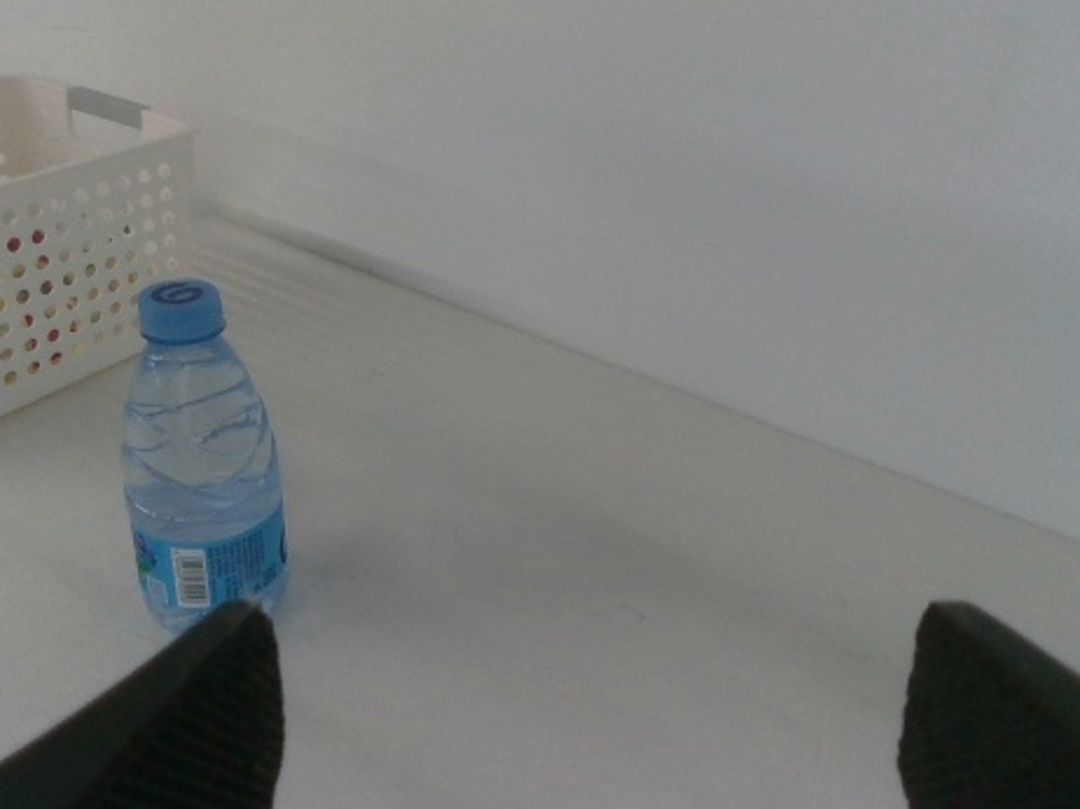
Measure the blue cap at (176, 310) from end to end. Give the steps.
Physical size ≈ 3.0 cm
Endpoints: (139, 310), (220, 310)
Size in pixels = 220 − 139 = 81 px
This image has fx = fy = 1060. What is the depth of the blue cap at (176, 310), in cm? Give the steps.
Distance from the camera = focal length × physical size / size in pixels = 1060 × 3.0 / 81 = 39.3 cm
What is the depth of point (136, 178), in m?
0.638
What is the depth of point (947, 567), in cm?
57.1
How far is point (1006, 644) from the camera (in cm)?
10.3
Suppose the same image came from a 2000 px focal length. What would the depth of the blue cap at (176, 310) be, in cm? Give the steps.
Distance from the camera = focal length × physical size / size in pixels = 2000 × 3.0 / 81 = 74.1 cm
